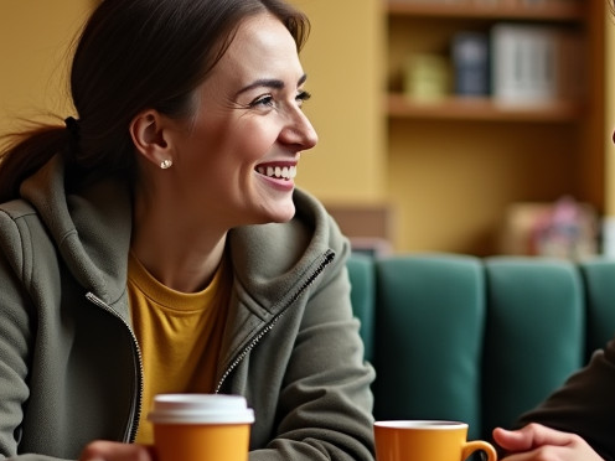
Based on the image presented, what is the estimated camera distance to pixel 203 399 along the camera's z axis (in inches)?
42.3

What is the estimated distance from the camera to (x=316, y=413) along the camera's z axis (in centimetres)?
155

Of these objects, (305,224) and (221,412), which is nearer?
(221,412)

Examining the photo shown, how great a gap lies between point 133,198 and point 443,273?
478 millimetres

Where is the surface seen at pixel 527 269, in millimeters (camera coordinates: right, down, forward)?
(319, 56, 2006)

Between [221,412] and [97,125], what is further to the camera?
[97,125]

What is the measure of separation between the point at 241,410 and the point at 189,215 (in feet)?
2.09

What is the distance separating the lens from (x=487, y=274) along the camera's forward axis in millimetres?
1999

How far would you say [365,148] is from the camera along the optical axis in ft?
17.1

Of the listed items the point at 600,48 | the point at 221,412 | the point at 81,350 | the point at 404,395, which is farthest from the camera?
the point at 600,48

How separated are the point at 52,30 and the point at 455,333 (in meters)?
3.59

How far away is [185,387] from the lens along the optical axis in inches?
65.2

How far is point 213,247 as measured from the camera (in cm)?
171

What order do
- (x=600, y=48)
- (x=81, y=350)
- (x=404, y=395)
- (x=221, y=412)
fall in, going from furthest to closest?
(x=600, y=48) → (x=404, y=395) → (x=81, y=350) → (x=221, y=412)

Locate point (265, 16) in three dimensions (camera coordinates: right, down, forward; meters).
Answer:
(-0.05, -0.26, 1.74)

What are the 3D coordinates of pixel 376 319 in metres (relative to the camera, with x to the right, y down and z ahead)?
(0.10, 0.12, 1.96)

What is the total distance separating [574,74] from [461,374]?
3659 mm

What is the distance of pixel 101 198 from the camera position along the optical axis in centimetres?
169

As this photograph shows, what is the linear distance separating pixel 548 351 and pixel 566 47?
11.9ft

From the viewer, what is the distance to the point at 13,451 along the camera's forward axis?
1.45m

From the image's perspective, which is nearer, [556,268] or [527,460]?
[527,460]

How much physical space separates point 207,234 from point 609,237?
140 inches

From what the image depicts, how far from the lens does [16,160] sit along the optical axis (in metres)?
1.76
